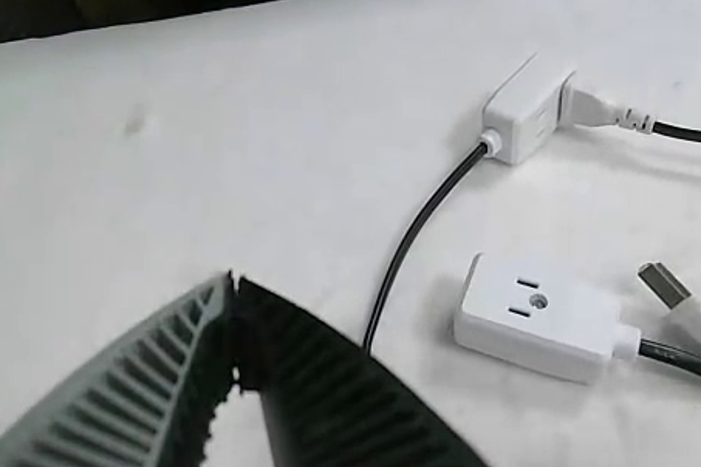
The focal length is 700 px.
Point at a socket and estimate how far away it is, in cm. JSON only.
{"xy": [539, 316], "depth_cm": 22.7}
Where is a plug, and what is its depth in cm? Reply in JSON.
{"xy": [678, 289], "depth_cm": 22.8}
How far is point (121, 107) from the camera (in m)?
0.399
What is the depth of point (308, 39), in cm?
41.4
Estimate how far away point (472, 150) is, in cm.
31.9
